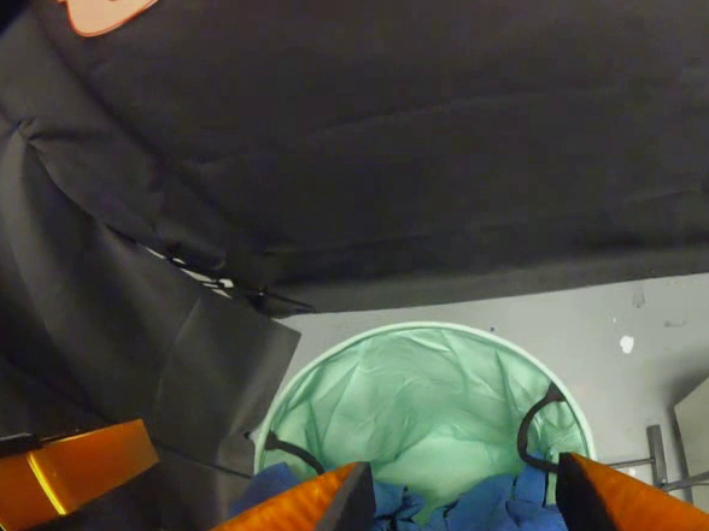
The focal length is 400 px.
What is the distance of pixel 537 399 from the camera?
1.359 ft

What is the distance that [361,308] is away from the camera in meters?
1.14

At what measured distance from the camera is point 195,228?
85.8 centimetres

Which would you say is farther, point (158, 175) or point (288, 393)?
point (158, 175)

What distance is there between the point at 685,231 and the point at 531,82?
2.252 feet

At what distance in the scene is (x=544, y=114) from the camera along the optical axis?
1.924ft

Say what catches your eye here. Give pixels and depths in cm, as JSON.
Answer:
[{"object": "grey floor", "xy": [645, 330], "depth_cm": 83.5}]

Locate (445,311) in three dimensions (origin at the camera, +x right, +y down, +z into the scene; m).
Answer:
(0.276, 0.158, 1.146)

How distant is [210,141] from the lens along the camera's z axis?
0.66 meters

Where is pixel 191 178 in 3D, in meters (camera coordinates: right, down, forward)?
(-0.346, -0.206, 0.736)

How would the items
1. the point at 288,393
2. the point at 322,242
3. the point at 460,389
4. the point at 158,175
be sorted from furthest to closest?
the point at 322,242, the point at 158,175, the point at 460,389, the point at 288,393

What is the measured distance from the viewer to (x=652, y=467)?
55.2cm

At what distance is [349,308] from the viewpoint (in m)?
1.14

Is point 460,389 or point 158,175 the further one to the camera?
point 158,175

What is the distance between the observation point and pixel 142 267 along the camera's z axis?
815mm

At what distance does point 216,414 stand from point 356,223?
0.74 metres

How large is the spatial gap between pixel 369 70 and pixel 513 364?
548 millimetres

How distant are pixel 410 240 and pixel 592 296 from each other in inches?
23.81
